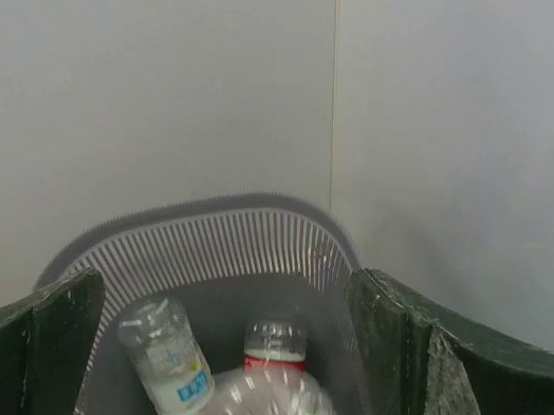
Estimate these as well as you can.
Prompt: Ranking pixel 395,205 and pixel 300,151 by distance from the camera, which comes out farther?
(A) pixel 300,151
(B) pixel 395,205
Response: (A) pixel 300,151

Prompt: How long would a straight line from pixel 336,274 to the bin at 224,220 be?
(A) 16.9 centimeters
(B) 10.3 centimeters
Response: (B) 10.3 centimeters

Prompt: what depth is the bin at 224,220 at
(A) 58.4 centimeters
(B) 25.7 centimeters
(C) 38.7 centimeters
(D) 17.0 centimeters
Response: (C) 38.7 centimeters

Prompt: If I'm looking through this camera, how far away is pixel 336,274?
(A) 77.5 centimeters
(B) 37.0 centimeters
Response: (B) 37.0 centimeters

